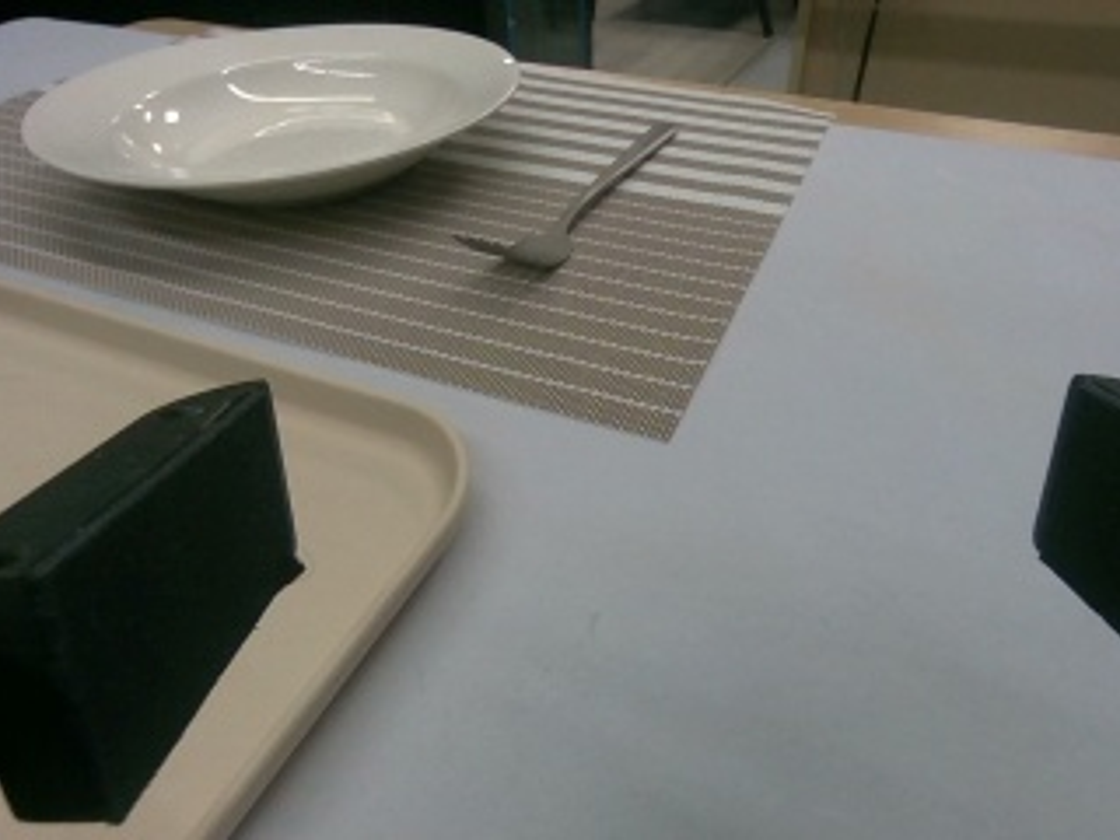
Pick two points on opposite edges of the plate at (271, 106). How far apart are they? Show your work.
Physical size ≈ 19.9 cm
Edges: (22, 135), (514, 97)
Size in the image = √((514 - 22)² + (135 - 97)²) = 493 px
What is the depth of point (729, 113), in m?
0.423
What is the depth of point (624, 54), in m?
2.915
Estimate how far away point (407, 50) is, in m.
0.409
